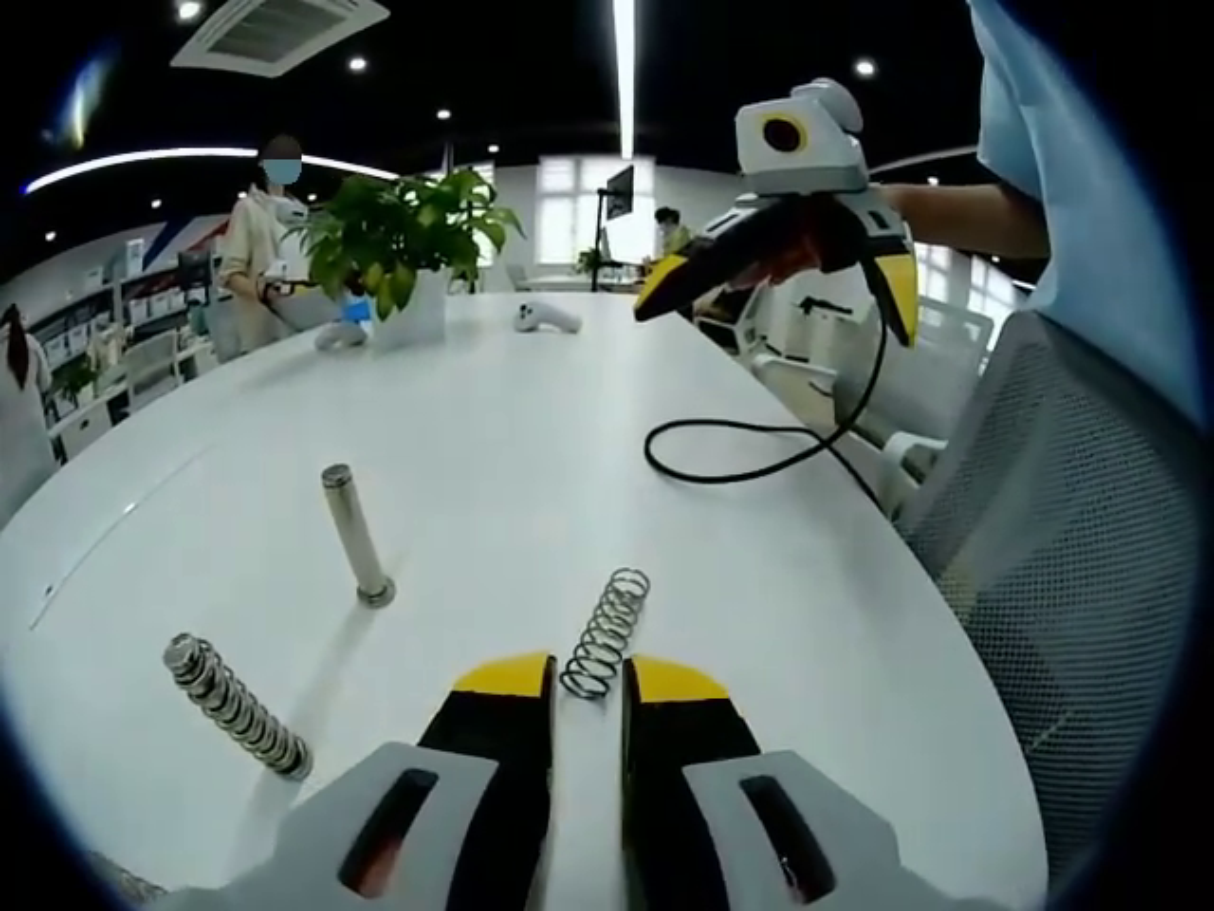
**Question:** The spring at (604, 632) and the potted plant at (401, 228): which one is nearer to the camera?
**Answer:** The spring.

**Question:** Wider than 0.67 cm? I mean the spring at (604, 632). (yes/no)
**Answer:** Yes.

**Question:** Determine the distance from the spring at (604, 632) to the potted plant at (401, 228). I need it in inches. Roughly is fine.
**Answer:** Around 24 in.

